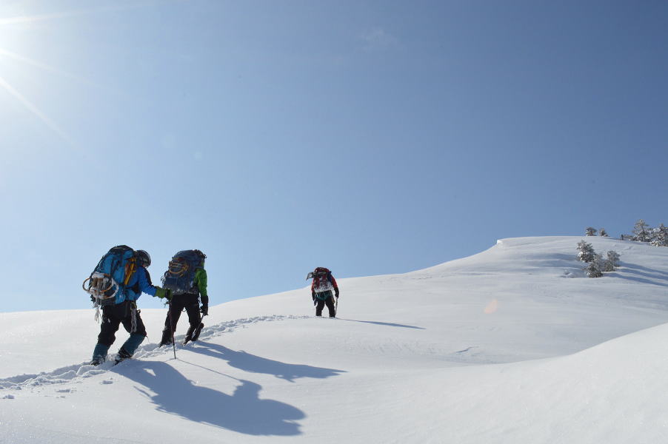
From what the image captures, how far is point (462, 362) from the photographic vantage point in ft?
21.7

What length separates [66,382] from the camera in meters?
4.70

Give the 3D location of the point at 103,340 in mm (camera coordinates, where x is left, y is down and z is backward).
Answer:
(3423, 1753, -5789)

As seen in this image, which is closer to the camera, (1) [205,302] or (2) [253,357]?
(2) [253,357]

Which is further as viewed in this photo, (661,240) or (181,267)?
(661,240)

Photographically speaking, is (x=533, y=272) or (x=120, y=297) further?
(x=533, y=272)

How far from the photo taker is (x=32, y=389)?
430cm

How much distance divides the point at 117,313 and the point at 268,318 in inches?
204

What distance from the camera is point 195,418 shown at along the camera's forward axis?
358 cm

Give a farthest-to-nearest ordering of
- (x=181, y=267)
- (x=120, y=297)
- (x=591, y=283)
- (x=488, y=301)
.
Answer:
1. (x=591, y=283)
2. (x=488, y=301)
3. (x=181, y=267)
4. (x=120, y=297)

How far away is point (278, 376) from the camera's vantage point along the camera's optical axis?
5.11 metres

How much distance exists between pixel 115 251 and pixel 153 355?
1.79m

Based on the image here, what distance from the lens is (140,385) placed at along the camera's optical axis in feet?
15.0

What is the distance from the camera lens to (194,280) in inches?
311

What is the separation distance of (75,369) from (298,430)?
398 cm

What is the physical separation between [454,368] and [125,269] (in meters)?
5.03

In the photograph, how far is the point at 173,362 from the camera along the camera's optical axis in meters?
5.80

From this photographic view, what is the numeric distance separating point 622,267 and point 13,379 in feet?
131

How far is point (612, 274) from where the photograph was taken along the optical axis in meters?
30.0

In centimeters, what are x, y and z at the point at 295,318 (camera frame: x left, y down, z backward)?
(109, 277, -1117)

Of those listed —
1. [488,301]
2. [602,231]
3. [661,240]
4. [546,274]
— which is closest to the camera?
[488,301]

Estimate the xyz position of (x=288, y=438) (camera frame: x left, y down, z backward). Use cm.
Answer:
(36, 173, -312)

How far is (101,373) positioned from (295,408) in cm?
292
